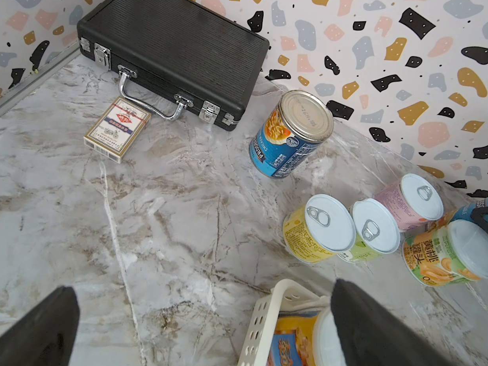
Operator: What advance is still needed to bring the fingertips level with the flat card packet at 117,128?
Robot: That'd be 0.297 m.
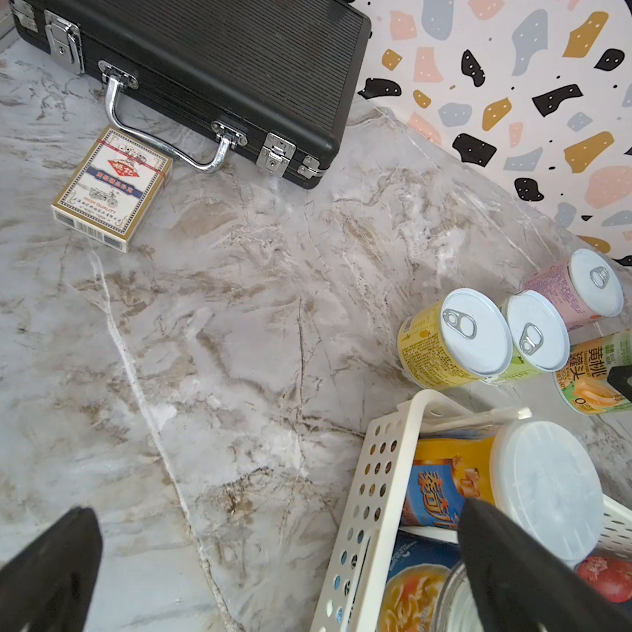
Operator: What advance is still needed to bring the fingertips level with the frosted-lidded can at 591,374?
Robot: That'd be 0.255 m.
